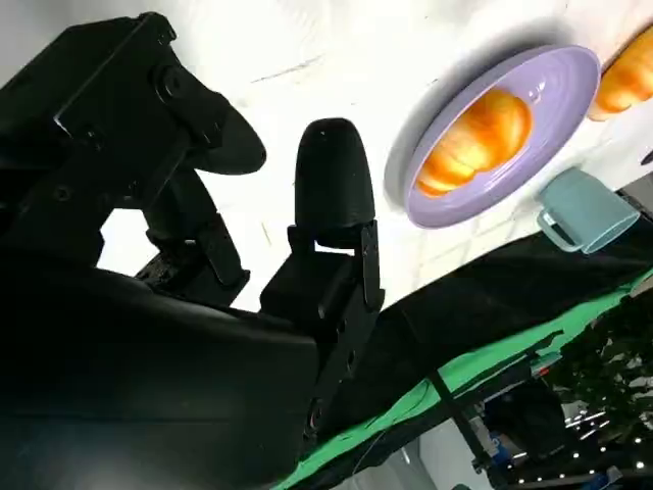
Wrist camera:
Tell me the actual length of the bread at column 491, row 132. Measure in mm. 105mm.
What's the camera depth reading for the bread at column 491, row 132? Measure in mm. 298mm.
